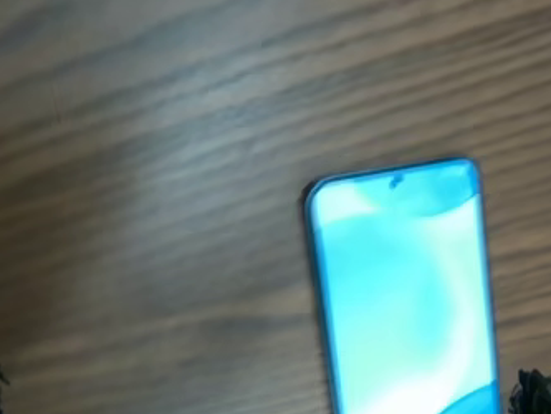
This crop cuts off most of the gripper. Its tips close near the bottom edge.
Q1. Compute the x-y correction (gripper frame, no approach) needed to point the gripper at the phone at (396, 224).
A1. right: 54mm; down: 27mm

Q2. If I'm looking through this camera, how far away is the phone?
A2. 217mm

